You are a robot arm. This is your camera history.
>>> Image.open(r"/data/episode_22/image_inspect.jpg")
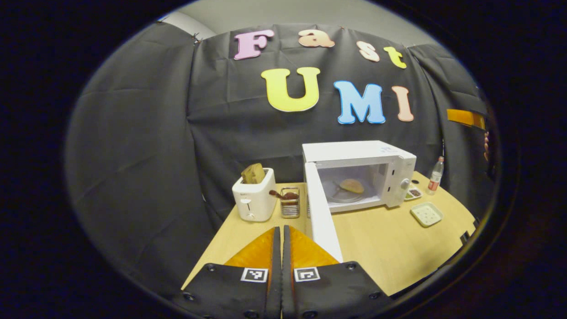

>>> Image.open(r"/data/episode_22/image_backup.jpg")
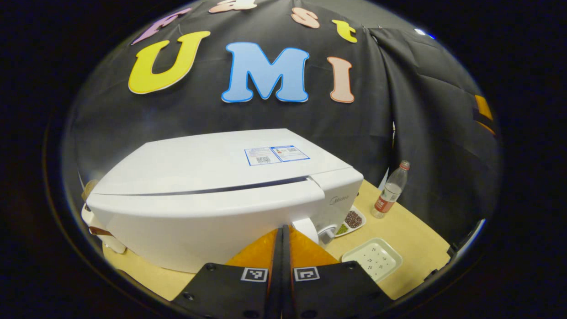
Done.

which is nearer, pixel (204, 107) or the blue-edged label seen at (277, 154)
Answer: blue-edged label seen at (277, 154)
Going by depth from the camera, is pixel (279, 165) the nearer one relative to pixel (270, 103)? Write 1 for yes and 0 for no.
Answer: 1
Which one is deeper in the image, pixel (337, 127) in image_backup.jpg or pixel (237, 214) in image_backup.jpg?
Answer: pixel (337, 127) in image_backup.jpg
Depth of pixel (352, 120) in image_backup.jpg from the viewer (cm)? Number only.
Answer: 69.0
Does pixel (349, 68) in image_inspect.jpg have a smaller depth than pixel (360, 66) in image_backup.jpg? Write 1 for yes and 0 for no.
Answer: 0
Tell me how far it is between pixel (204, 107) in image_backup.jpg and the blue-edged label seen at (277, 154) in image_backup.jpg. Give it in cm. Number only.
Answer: 40.4
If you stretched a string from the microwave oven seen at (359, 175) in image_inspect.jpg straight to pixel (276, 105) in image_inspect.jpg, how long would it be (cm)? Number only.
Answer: 61.5
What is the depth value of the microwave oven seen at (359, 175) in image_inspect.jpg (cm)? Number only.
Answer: 67.3
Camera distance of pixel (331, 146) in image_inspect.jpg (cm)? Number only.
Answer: 62.4
